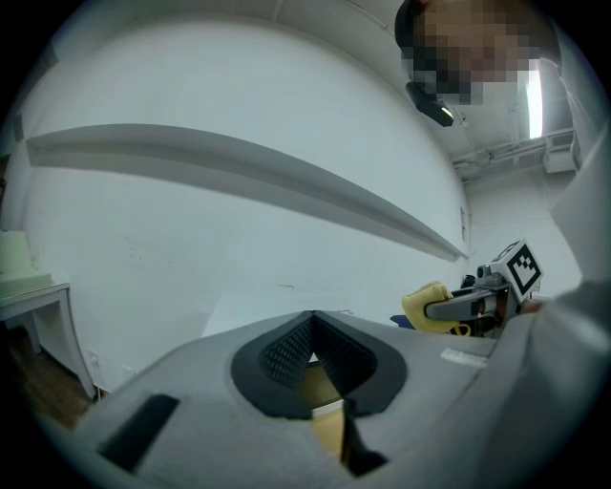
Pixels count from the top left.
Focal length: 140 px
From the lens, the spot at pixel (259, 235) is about 0.592 m away.
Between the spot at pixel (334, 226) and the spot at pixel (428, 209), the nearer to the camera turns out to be the spot at pixel (334, 226).
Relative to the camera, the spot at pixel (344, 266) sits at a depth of 0.766 m.
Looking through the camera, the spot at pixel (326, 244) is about 0.723 m away.
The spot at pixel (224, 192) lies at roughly 0.536 m from the camera.
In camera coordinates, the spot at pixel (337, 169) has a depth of 0.574 m.
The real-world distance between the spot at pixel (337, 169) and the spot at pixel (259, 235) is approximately 0.439 m.
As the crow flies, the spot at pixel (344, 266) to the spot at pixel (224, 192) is 0.684 m.
